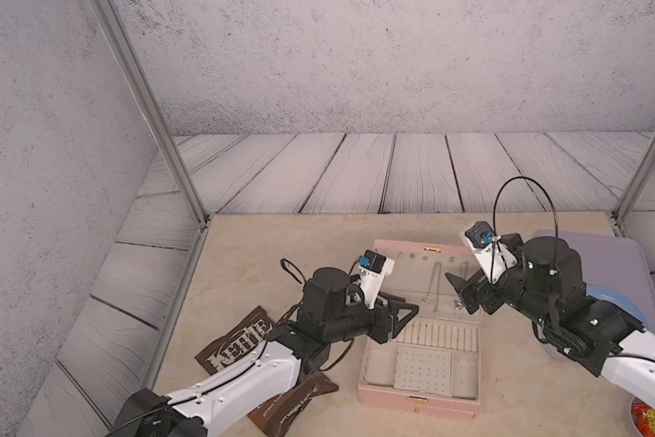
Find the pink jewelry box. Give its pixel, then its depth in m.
(431, 363), 0.873 m
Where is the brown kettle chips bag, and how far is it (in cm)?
(275, 419), 83.7 cm
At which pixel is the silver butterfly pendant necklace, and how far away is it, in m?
(437, 270), 0.875 m
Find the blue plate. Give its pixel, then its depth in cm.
(622, 304), 101.8 cm
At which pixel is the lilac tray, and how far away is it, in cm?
(607, 260), 112.5 cm
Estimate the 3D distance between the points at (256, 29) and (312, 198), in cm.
45.9
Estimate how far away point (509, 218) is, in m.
1.242
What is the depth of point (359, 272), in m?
0.735
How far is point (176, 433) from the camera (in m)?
0.433
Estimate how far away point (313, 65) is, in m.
0.955
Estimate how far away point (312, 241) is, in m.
1.184
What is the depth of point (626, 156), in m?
1.126
